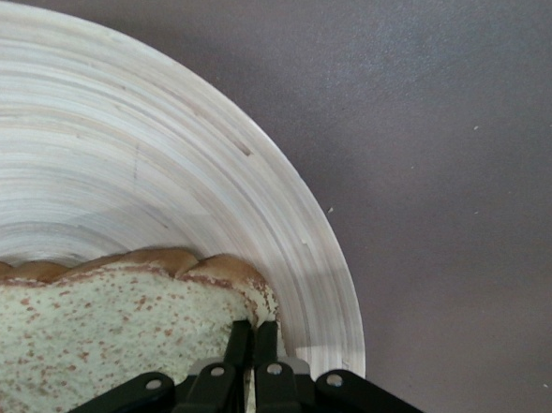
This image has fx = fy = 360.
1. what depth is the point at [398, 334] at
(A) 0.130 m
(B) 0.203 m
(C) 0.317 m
B
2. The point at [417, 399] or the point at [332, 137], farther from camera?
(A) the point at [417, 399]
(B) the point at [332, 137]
A
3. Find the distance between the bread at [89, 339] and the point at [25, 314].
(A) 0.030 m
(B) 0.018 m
A
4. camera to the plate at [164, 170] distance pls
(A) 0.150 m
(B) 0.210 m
A
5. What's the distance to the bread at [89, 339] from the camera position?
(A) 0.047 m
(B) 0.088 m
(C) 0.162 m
C
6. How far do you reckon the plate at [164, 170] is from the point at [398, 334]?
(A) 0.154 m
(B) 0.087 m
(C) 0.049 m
A
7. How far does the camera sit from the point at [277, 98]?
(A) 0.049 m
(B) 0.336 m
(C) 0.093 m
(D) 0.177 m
D
